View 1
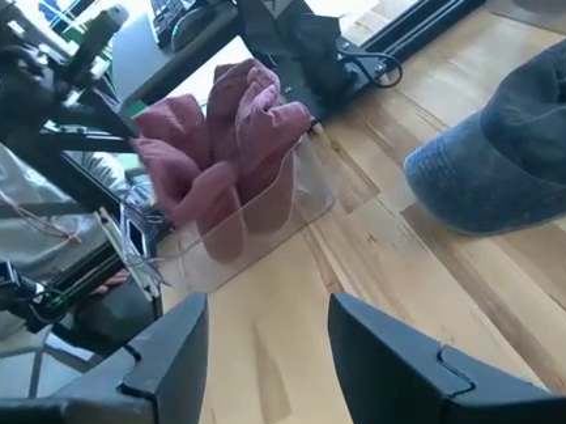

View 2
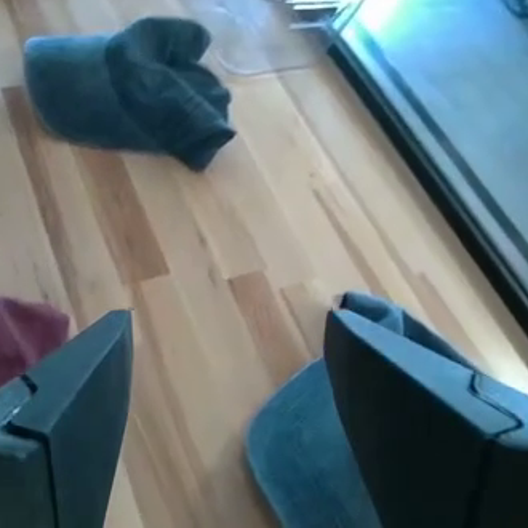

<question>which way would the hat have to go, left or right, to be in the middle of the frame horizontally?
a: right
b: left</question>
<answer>a</answer>
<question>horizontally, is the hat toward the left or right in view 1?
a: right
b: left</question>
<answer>a</answer>
